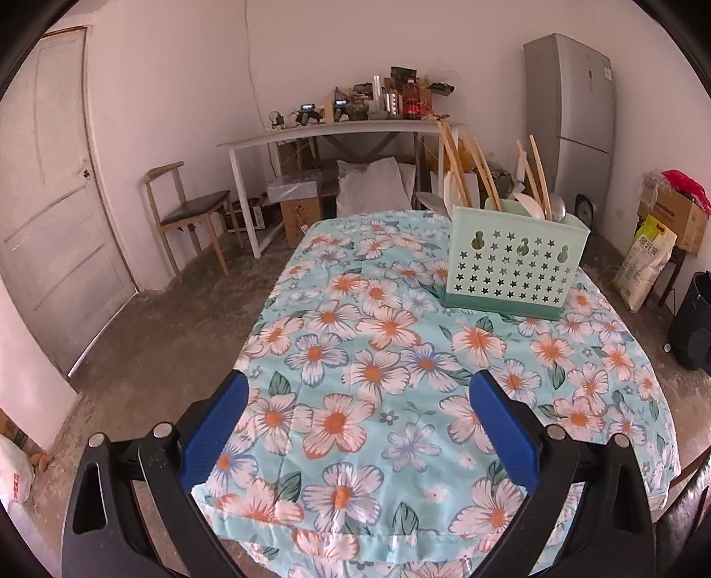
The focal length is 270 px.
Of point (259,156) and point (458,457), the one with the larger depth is point (259,156).
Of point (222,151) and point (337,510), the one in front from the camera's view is point (337,510).
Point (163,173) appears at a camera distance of 1.23 metres.
